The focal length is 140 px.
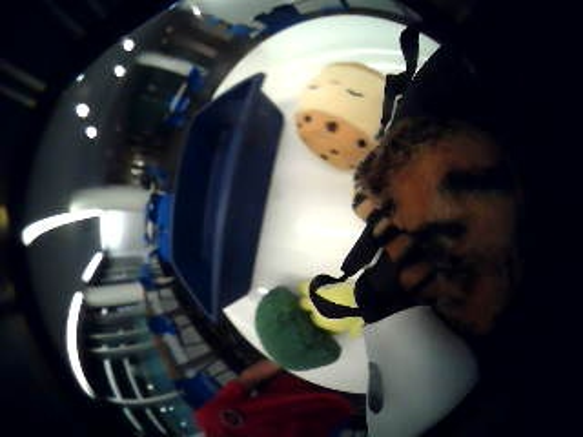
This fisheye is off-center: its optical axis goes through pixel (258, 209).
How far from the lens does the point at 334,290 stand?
6.03 inches

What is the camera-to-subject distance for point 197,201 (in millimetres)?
372

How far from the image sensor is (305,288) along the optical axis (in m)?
0.183

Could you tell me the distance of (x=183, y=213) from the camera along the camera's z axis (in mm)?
349

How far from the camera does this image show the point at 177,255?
34.6 cm
